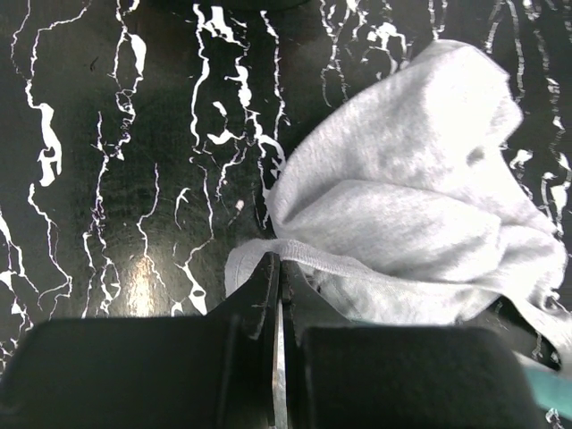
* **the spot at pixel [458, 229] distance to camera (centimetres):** 20.1
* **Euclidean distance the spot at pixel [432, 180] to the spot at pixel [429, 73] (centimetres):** 6.3
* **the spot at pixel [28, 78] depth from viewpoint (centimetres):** 21.7
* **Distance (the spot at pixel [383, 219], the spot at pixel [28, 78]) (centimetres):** 23.6
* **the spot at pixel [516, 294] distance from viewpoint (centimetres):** 23.5
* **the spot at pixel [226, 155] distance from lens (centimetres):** 23.9
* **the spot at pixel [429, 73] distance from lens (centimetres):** 20.2
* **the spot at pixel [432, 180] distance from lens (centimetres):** 20.8
